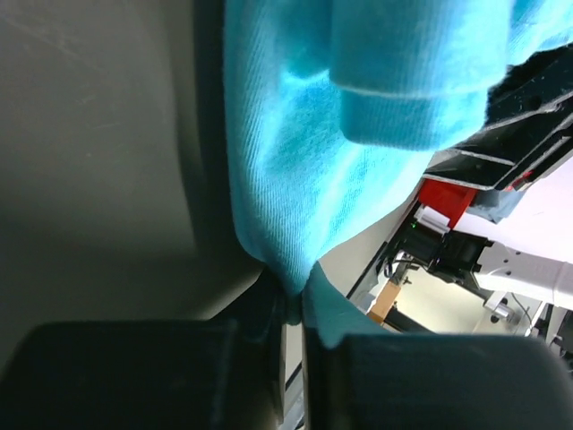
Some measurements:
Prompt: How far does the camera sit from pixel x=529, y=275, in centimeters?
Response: ~49.8 centimeters

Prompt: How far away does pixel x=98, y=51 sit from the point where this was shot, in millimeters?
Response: ~47 millimeters

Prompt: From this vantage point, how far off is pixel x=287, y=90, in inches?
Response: ~3.0 inches

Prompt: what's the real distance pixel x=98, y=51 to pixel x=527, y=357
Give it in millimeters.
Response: ~61 millimeters

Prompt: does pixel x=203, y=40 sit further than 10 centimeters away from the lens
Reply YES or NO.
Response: NO

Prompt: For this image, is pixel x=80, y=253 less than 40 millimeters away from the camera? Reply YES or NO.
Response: NO

